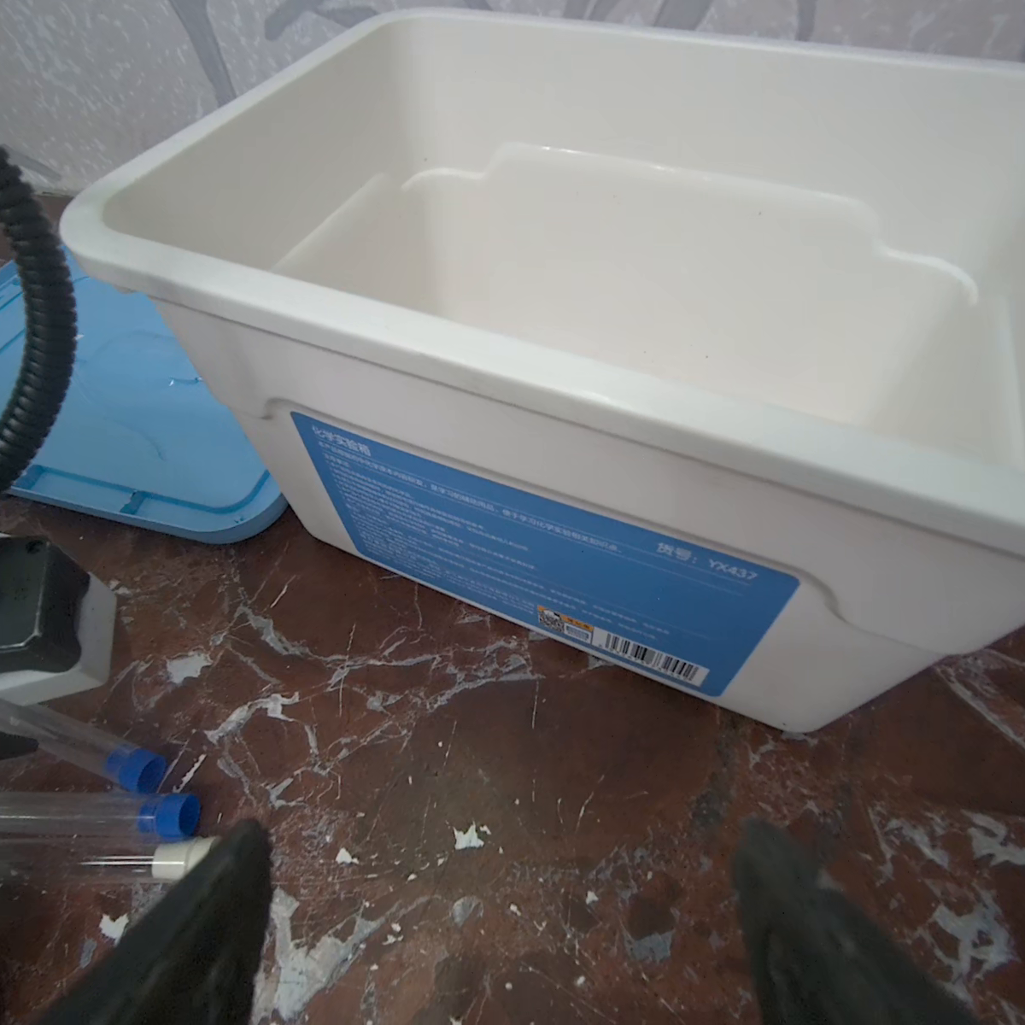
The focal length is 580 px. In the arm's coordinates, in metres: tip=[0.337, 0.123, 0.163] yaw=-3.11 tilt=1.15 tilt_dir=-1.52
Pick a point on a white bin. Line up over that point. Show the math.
White bin: pixel (764, 357)
Spot straight below the gripper: (512, 943)
Error right in the image ≈ 0.156 m
Error up in the image ≈ 0.257 m
Image right, in the arm's axes = (cos(yaw), sin(yaw)) = (cos(-3.11), sin(-3.11)) = (-1.000, -0.032)
Image up, in the arm's axes = (-sin(yaw), cos(yaw)) = (0.032, -1.000)
Move = error right · image right + error up · image up = 0.156 · (-1.000, -0.032) + 0.257 · (0.032, -1.000) = (-0.148, -0.262) m
Goal = tip + move = (0.337, 0.123) + (-0.148, -0.262) = (0.189, -0.139) m
Length of the move = √((-0.148)² + (-0.262)²) = 0.301 m
Lined up before moving (within 0.02 m)? 0.301 ≥ 0.02, so no
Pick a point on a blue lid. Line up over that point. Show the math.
Blue lid: pixel (149, 457)
Spot straight below the gripper: (512, 943)
Error right in the image ≈ -0.217 m
Error up in the image ≈ 0.234 m
Image right, in the arm's axes = (cos(yaw), sin(yaw)) = (cos(-3.11), sin(-3.11)) = (-1.000, -0.032)
Image up, in the arm's axes = (-sin(yaw), cos(yaw)) = (0.032, -1.000)
Move = error right · image right + error up · image up = -0.217 · (-1.000, -0.032) + 0.234 · (0.032, -1.000) = (0.224, -0.227) m
Goal = tip + move = (0.337, 0.123) + (0.224, -0.227) = (0.561, -0.104) m
Length of the move = √(0.224² + (-0.227)²) = 0.319 m
Lined up before moving (within 0.02 m)? 0.319 ≥ 0.02, so no
